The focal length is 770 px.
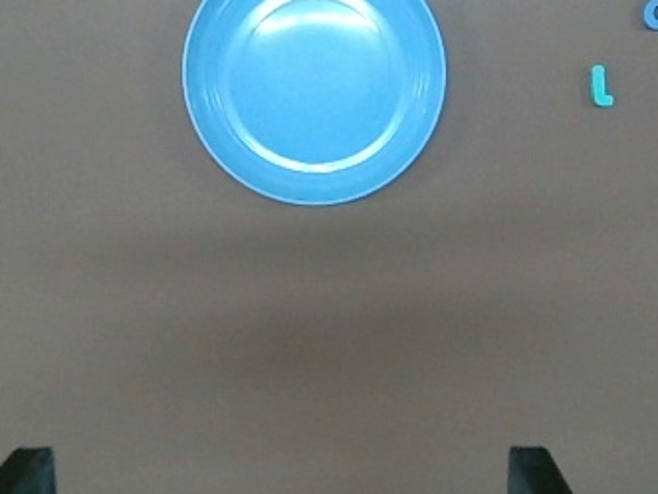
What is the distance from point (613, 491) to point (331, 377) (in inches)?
10.17

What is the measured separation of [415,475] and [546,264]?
0.687ft

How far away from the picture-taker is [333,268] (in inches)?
24.65

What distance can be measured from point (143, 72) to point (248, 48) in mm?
86

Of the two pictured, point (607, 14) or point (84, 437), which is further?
point (84, 437)

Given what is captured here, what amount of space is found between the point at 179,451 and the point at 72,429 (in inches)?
3.62

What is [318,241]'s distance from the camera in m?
0.621

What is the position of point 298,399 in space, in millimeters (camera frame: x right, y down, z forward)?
(-25, 125, 653)

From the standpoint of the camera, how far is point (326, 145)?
1.962 feet

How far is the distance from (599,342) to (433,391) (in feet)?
0.466

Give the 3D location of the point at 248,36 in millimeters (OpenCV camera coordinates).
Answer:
(-62, -161, 577)

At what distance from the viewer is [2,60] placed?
0.591 m

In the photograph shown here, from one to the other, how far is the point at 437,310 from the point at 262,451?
7.47 inches

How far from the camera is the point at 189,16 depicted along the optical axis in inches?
22.87

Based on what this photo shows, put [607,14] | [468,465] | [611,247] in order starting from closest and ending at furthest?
[607,14] < [611,247] < [468,465]

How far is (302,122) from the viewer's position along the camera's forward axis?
0.594 m

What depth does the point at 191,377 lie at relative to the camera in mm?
650

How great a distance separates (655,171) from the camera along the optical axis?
1.976 feet

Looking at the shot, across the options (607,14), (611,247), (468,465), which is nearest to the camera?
(607,14)

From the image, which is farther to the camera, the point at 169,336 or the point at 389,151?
the point at 169,336

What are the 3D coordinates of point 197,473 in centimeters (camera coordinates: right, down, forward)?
(-11.2, 19.0, 67.1)

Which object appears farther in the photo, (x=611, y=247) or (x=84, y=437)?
(x=84, y=437)

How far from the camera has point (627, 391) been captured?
646mm
